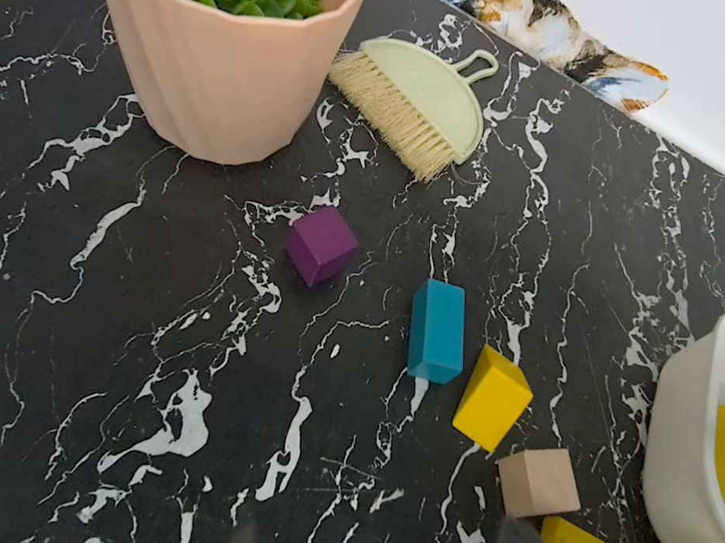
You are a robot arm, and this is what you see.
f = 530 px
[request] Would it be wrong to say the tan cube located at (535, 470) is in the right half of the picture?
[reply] No
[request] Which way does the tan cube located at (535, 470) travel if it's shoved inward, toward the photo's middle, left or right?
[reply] Left
